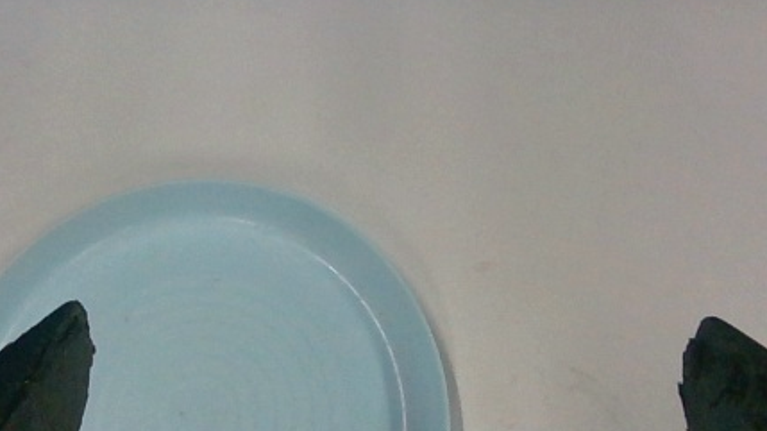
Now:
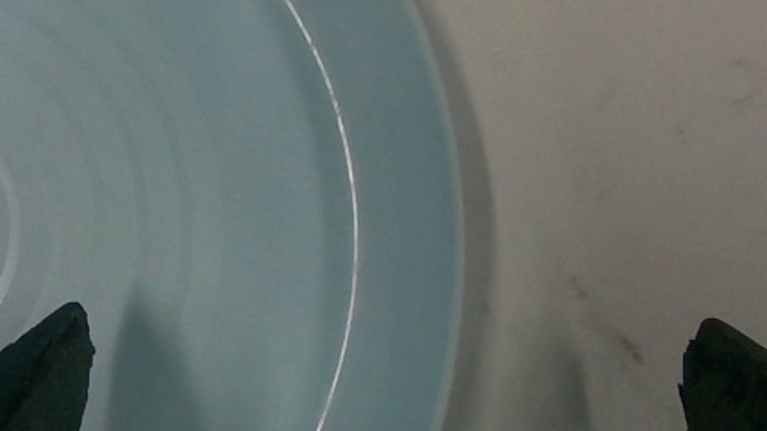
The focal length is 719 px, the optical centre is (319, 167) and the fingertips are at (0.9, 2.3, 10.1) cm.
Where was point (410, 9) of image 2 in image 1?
[429, 335]
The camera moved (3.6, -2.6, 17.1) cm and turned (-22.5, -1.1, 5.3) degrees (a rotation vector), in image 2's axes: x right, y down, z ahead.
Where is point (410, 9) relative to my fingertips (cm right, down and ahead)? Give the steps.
Same point in image 1: (429, 335)
Lens distortion: small
Without the rotation = (429, 335) rotated by (22.5, 1.1, -5.3) degrees = (444, 38)
Disparity in x = 444 − 410 = 34 px
Pixels from centre = 444 − 319 = 125 px
Depth = (focal length × move right − pixels from centre × move ahead) ÷ disparity = (719 × 3.6 − 125 × 17.1) ÷ 34 = (2588.4 − 2137.5) ÷ 34 = 450.9 ÷ 34 = 13.3 cm
Right of the camera = (x − centre x) × depth ÷ focal length = (410 − 319) × 13.3 ÷ 719 = 1.7 cm
Down from the camera = (y − centre y) × depth ÷ focal length = (9 − 167) × 13.3 ÷ 719 = -2.9 cm
From the fingertips = (right, down, depth) − fingertips = (1.7, -2.9, 13.3) − (0.9, 2.3, 10.1) = (0.8, -5.2, 3.2) cm
If I closed now, would that point be between the fingertips? no
